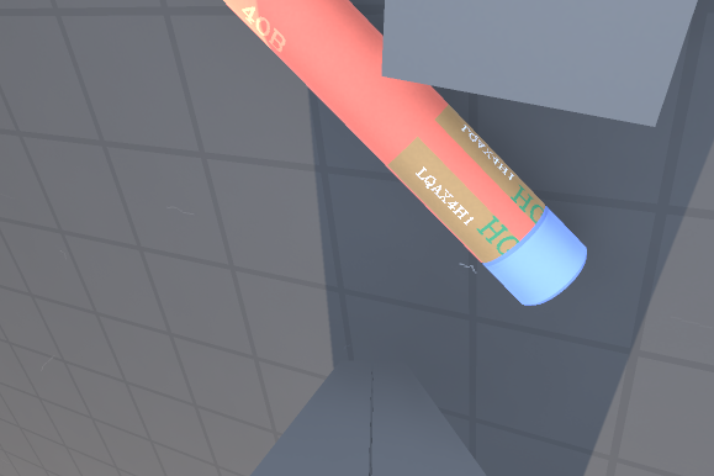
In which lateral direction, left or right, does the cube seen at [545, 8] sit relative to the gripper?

Right.

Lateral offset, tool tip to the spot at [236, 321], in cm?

4.8 cm to the left.

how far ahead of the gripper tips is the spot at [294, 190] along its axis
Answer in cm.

2.9 cm.

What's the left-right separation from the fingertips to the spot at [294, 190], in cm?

2.2 cm to the left.

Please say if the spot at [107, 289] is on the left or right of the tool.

Left.

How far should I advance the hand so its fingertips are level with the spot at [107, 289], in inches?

2.4 in.

